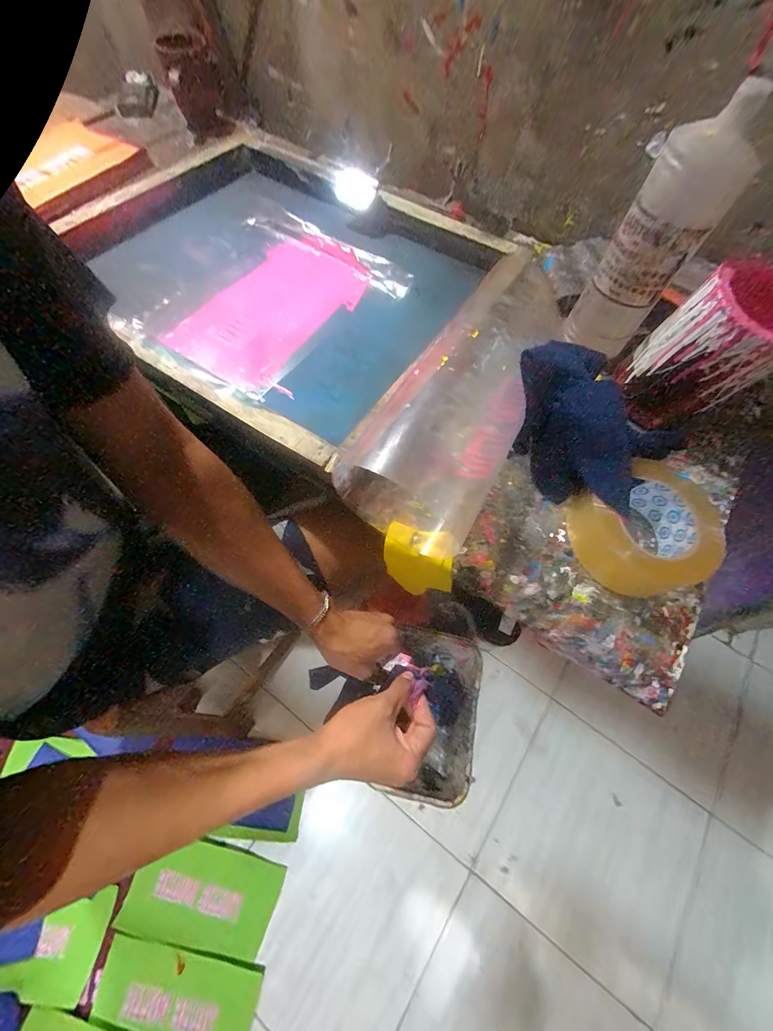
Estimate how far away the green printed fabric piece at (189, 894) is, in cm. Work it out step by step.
Opposite edges: (132, 877), (273, 913)
Physical span: about 29.1 cm
Apparent span = sqrt((273 - 132)^2 + (913 - 877)^2) = 146 px
Focal length: about 360 px
Distance from the camera = focal length * physical span / apparent span = 360 * 29.1 / 146 = 71.8 cm
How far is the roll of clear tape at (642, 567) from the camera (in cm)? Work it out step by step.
Opposite edges: (565, 526), (724, 526)
Physical span: about 15.2 cm
Apparent span = 724 - 565 = 159 px
Distance from the camera = focal length * physical span / apparent span = 360 * 15.2 / 159 = 34.4 cm
